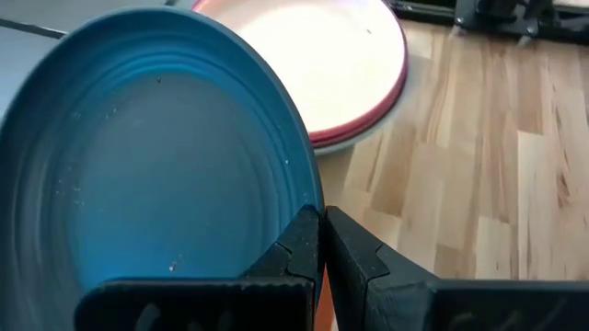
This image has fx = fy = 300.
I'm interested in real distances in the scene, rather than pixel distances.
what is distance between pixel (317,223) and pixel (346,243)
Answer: The distance is about 1.5cm.
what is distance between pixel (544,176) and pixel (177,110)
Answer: The distance is about 44.6cm.
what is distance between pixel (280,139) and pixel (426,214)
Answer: The distance is about 30.3cm.
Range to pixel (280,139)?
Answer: The camera is 12.4cm from pixel (280,139).
